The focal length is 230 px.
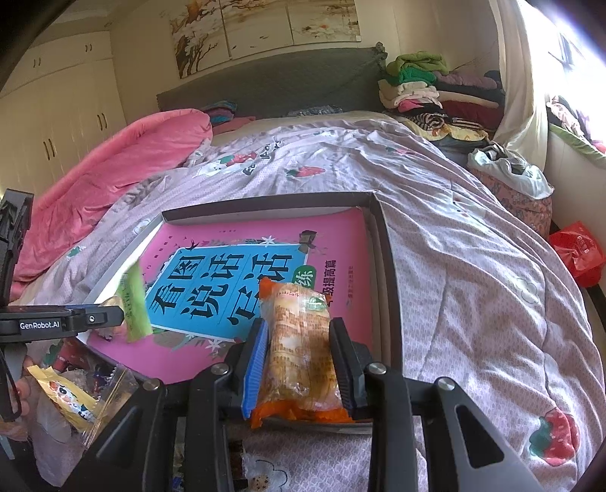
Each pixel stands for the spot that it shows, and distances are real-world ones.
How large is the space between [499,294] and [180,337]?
0.861 ft

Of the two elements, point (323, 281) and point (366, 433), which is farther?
point (323, 281)

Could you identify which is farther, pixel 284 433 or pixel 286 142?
pixel 286 142

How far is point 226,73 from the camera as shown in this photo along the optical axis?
150.1 centimetres

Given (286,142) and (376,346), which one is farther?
(286,142)

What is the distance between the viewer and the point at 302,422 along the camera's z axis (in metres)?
0.088

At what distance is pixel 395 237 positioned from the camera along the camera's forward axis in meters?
0.225

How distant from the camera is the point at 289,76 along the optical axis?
4.822 feet

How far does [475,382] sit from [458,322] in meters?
0.050

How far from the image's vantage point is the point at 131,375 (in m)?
0.113

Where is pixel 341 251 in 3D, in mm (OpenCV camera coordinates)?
(37, -12, 214)

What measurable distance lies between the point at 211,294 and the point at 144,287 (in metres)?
0.102

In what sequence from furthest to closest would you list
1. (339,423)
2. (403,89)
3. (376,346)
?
1. (403,89)
2. (376,346)
3. (339,423)

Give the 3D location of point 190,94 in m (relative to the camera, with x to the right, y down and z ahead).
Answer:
(-1.083, -1.671, 1.625)

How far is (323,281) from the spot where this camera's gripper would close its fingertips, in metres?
0.069

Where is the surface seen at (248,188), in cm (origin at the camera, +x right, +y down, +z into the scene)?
(-9.4, -13.7, 39.4)

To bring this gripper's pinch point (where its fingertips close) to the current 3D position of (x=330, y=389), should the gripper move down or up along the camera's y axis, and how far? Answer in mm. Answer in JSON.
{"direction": "down", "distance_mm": 21}

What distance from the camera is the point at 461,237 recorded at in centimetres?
19.9

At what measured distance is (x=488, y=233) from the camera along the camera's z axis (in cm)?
19.3

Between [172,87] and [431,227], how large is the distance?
2709 mm

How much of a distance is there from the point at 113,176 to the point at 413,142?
896 millimetres

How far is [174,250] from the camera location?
267mm

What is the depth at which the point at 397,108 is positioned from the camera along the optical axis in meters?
1.185

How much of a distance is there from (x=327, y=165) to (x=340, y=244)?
11.17 inches

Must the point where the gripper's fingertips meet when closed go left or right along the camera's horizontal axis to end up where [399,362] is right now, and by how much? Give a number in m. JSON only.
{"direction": "right", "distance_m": 0.049}

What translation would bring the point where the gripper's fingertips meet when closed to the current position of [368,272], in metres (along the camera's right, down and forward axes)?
(0.055, -0.030, 0.059)

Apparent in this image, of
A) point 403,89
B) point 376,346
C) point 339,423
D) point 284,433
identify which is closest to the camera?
point 339,423
